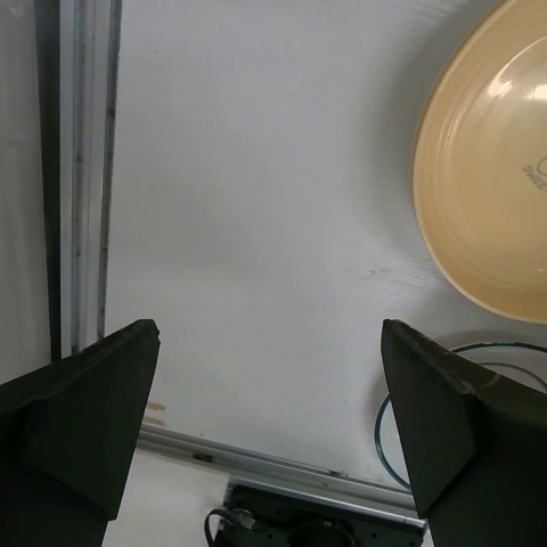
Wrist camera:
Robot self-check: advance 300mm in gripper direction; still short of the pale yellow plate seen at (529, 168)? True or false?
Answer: false
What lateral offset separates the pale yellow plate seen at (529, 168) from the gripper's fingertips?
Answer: 154mm right, approximately.
